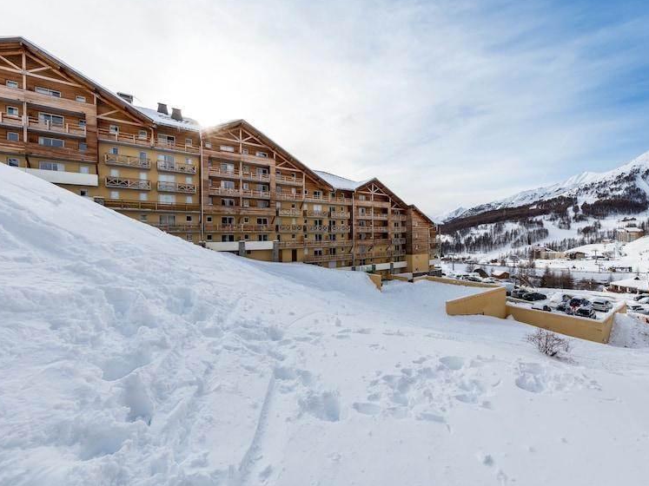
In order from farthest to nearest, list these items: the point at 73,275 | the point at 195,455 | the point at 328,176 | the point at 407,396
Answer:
the point at 328,176 > the point at 73,275 > the point at 407,396 > the point at 195,455

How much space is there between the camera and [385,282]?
3165cm

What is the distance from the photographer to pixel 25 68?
2222cm

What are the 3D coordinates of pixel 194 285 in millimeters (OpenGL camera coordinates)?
(-3688, -1209, -9033)

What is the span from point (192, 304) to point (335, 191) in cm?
3043

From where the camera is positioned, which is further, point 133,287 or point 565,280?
point 565,280

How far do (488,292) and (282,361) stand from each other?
19.1m

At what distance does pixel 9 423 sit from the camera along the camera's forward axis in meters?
3.45

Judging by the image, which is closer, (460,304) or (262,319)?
(262,319)

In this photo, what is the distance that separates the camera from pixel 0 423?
11.2 ft

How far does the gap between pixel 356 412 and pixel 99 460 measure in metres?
3.26

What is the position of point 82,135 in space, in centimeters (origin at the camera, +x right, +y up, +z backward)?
(-1762, 790, -2360)

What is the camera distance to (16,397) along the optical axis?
377cm

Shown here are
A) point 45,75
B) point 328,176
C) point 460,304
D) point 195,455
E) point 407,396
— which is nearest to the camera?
point 195,455

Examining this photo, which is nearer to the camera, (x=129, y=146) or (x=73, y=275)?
(x=73, y=275)

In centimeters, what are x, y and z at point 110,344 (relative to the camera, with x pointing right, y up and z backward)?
(-347, -167, -524)

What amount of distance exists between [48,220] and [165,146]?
20070 millimetres

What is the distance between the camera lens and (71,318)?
5488mm

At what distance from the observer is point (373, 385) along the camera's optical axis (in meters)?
5.61

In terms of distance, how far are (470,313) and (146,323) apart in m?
19.2

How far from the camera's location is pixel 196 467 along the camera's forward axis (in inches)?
141

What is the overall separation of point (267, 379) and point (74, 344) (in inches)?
118

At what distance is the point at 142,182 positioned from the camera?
2572 cm
